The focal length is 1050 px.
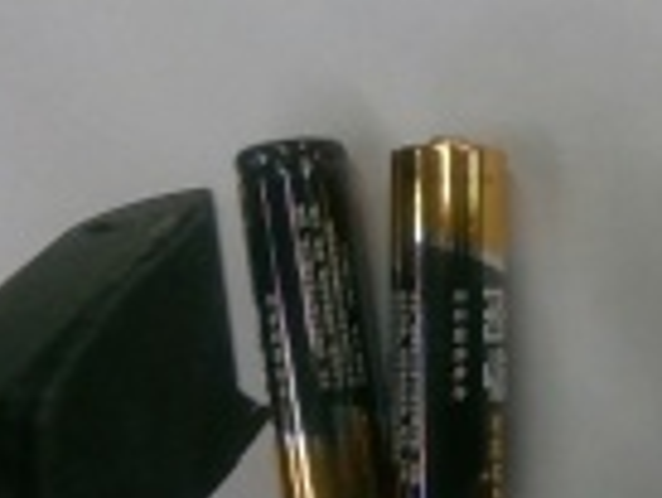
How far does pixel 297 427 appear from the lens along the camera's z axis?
0.132m

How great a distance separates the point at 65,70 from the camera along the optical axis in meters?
0.164

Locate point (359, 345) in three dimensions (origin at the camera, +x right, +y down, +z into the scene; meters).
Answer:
(0.004, 0.012, 0.132)

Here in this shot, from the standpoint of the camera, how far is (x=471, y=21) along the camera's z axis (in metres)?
0.137

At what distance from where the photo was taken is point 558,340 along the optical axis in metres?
0.131

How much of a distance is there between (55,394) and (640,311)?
3.03 inches

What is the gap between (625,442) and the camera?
12.7 centimetres

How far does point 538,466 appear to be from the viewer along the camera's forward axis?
0.132 metres

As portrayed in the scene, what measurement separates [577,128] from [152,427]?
68mm

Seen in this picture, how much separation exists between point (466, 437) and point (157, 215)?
1.84 inches

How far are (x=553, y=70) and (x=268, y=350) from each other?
0.164ft

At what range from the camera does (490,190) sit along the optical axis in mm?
127

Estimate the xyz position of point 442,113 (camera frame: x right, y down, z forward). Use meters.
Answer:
(0.015, -0.018, 0.138)

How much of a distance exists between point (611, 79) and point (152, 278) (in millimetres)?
66

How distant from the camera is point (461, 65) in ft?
0.450

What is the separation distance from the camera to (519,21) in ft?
0.439

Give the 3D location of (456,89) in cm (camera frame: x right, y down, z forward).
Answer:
(1.7, -2.1, 13.7)

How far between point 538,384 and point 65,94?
8.1 cm
